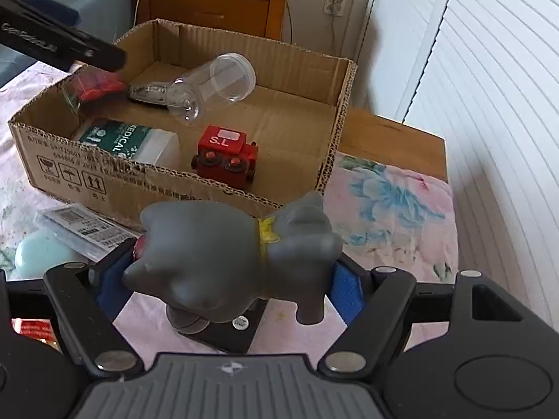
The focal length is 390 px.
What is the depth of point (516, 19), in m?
0.390
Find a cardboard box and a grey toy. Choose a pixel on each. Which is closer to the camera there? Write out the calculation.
Cardboard box: pixel (295, 112), depth ≈ 43.2 cm
Grey toy: pixel (208, 258), depth ≈ 10.9 cm
Comparison: 10.9 < 43.2
Closer to the camera: grey toy
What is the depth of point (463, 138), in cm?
52.8
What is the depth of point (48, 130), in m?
0.336
